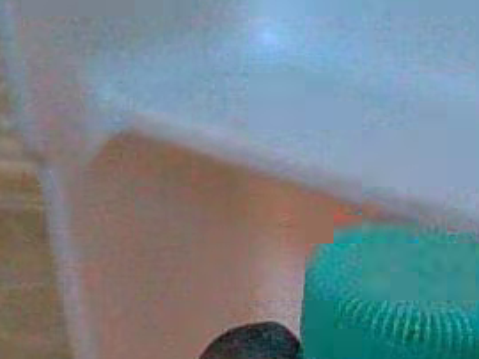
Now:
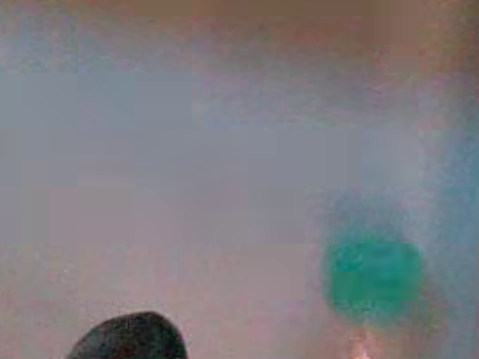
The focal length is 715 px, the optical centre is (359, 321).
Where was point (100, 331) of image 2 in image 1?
on the gripper
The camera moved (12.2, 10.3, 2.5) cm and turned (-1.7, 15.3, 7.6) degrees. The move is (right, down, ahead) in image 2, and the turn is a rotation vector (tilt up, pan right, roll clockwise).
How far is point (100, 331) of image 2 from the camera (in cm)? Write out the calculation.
Same point in image 1: it moves with the camera, so can't triangulate
Depth ≈ 9.4 cm
